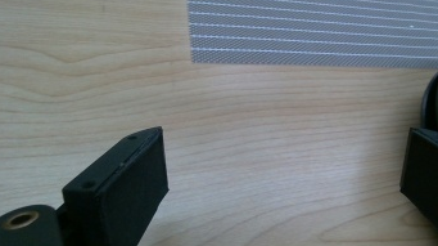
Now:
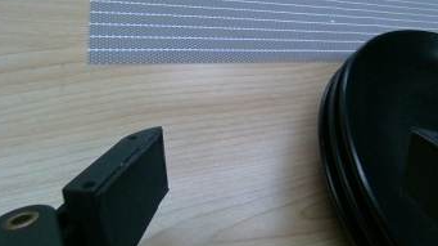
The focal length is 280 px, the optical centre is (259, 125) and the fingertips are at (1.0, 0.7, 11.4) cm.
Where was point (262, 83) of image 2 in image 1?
[350, 87]
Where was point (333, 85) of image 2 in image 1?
[437, 89]
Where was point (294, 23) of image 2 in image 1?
[375, 28]
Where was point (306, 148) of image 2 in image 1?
[399, 154]
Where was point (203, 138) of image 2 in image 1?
[301, 138]
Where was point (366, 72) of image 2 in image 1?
out of view
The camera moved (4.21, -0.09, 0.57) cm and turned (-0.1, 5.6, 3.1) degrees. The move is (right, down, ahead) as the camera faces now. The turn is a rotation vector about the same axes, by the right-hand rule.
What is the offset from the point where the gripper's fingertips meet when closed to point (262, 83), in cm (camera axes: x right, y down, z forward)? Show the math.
Match in image 1: (350, 87)
Lens distortion: small
Without the rotation = (350, 87) rotated by (0.1, -5.6, -3.1) degrees = (318, 83)
Shift in x = 318 − 262 = 56 px
Pixels from centre = 318 − 259 = 59 px
Depth = (focal length × move right − pixels from centre × move ahead) / shift = (280 × 4.21 − 59 × 0.57) / 56 = (1178.8 − 33.63) / 56 = 1145.17 / 56 = 20.4 cm
Right of the camera = (x − centre x) × depth / focal length = (262 − 259) × 20.4 / 280 = 0.2 cm
Down from the camera = (y − centre y) × depth / focal length = (83 − 125) × 20.4 / 280 = -3.1 cm
From the fingertips = (right, down, depth) − fingertips = (0.2, -3.1, 20.4) − (1.0, 0.7, 11.4) = (-0.8, -3.8, 9.0) cm
Between the fingers? no
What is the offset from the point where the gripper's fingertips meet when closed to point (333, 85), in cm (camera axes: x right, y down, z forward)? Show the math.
Match in image 1: (437, 89)
Lens distortion: small
Without the rotation = (437, 89) rotated by (0.1, -5.6, -3.1) degrees = (399, 82)
Shift in x = 399 − 333 = 66 px
Pixels from centre = 399 − 259 = 140 px
Depth = (focal length × move right − pixels from centre × move ahead) / shift = (280 × 4.21 − 140 × 0.57) / 66 = (1178.8 − 79.8) / 66 = 1099 / 66 = 16.7 cm
Right of the camera = (x − centre x) × depth / focal length = (333 − 259) × 16.7 / 280 = 4.4 cm
Down from the camera = (y − centre y) × depth / focal length = (85 − 125) × 16.7 / 280 = -2.4 cm
From the fingertips = (right, down, depth) − fingertips = (4.4, -2.4, 16.7) − (1.0, 0.7, 11.4) = (3.4, -3.1, 5.3) cm
Between the fingers? no
